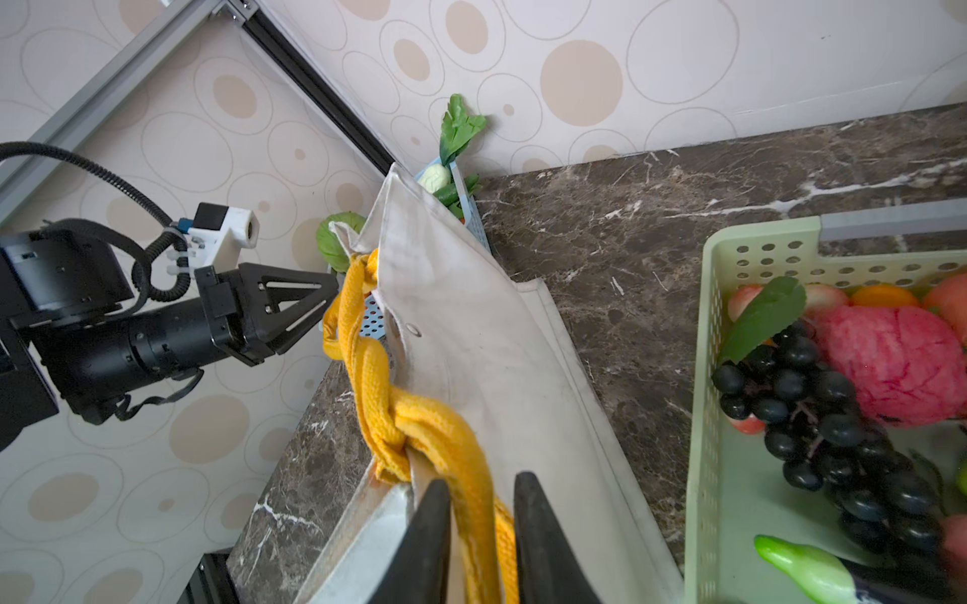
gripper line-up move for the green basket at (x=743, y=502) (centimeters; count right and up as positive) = [18.9, -14.3]
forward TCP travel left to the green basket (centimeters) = 9.1
